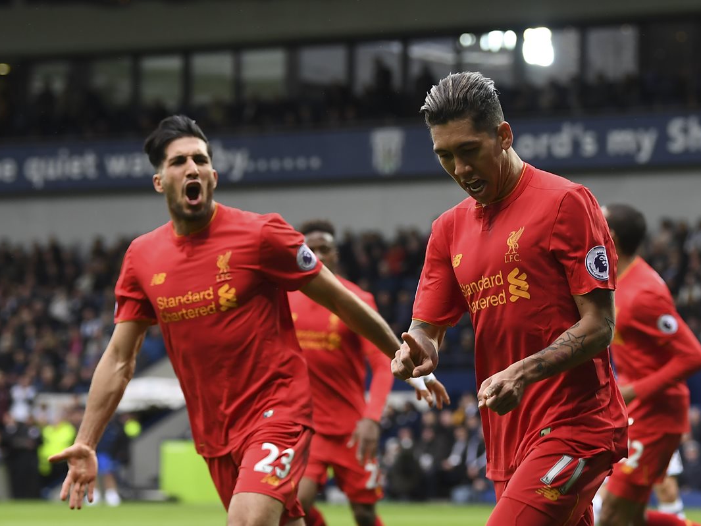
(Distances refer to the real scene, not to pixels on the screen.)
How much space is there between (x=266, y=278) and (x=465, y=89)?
1767 mm

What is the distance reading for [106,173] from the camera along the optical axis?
104ft

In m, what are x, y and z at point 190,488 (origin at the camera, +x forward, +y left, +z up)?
(22.14, 2.85, -4.03)

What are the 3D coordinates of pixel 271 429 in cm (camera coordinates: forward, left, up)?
(567, 36, -76)

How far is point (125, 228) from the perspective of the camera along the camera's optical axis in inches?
1259

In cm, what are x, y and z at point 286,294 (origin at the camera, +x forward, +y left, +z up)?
(609, 31, -16)

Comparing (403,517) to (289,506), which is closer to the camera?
(289,506)

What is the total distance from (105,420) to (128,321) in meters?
0.50

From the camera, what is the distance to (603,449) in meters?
4.63

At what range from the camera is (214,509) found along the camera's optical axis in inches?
771

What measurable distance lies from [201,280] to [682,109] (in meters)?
22.2

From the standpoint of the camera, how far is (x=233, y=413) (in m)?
5.76

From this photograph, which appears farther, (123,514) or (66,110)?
(66,110)

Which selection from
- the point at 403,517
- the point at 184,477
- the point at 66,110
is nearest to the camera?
the point at 403,517

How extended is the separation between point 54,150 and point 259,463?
27834mm

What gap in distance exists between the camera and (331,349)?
8196 mm

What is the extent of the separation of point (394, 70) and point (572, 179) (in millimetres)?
5831

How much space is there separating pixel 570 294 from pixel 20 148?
29497 millimetres

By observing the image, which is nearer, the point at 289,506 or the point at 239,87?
the point at 289,506

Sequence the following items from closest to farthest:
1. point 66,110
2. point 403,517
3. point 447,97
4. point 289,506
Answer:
point 447,97
point 289,506
point 403,517
point 66,110

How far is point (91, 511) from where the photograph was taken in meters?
19.6

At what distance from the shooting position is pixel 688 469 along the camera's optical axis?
18.1 metres

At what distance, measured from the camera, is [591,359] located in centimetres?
464
